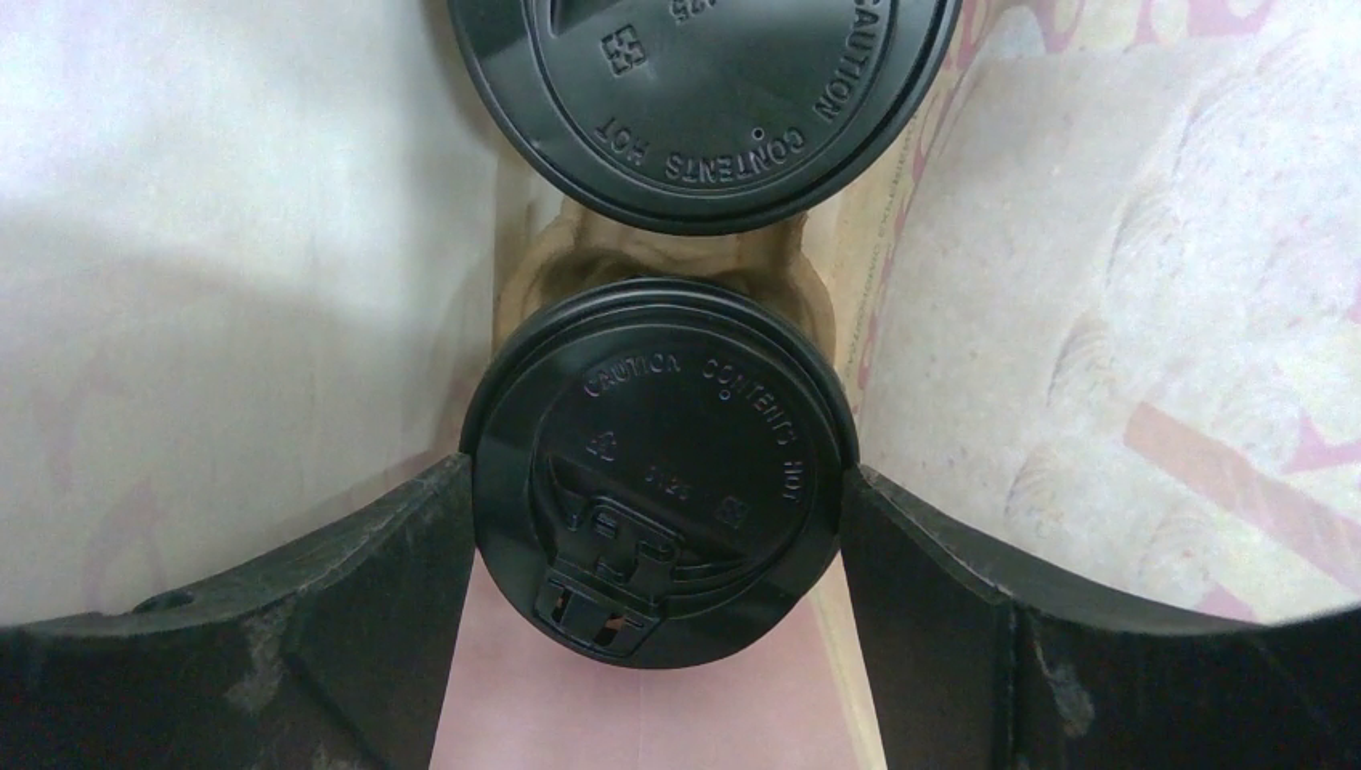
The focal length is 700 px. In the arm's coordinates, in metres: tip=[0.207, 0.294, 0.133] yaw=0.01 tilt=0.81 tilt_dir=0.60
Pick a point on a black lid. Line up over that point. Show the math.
Black lid: at (697, 111)
Going straight down, the gripper lands at: (658, 477)
Offset right in the picture ≈ 0.005 m
Offset up in the picture ≈ 0.073 m
Picture right, in the arm's axes = (cos(yaw), sin(yaw)) = (cos(0.01), sin(0.01)) = (1.000, 0.010)
Picture up, in the arm's axes = (-sin(yaw), cos(yaw)) = (-0.010, 1.000)
Move = offset right × picture right + offset up × picture up = 0.005 × (1.000, 0.010) + 0.073 × (-0.010, 1.000) = (0.004, 0.073) m
New position = tip + move = (0.207, 0.294) + (0.004, 0.073) = (0.211, 0.367) m
Length of the move = √(0.004² + 0.073²) = 0.073 m
Lined up to begin with (within 0.02 m)? 0.073 ≥ 0.02, so no
